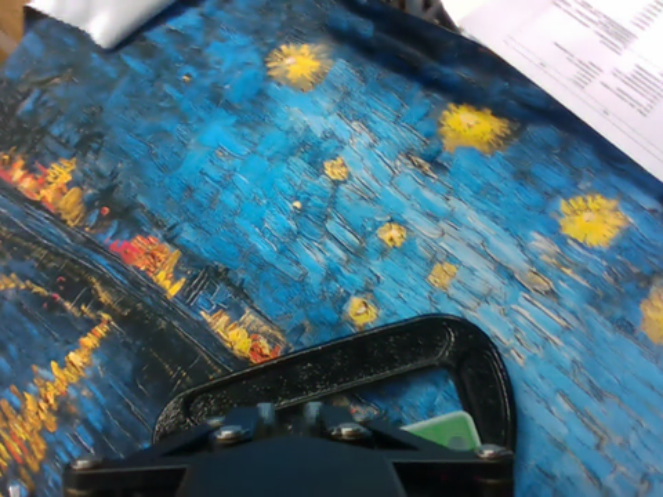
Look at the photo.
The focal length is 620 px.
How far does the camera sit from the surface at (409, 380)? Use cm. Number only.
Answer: 50.6
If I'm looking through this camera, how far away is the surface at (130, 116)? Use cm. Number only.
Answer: 60.7
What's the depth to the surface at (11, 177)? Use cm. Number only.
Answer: 61.7
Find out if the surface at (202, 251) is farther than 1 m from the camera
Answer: no
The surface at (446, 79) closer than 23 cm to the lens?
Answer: no
